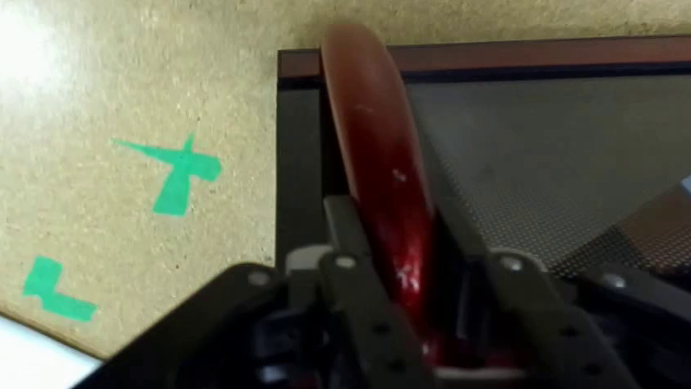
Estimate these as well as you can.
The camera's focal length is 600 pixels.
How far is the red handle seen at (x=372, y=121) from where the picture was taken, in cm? 16.8 cm
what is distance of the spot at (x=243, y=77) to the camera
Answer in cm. 39.0 cm
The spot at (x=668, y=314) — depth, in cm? 11.7 cm
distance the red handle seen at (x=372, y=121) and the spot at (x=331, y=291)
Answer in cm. 6.5 cm
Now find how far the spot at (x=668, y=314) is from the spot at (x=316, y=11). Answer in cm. 30.0 cm
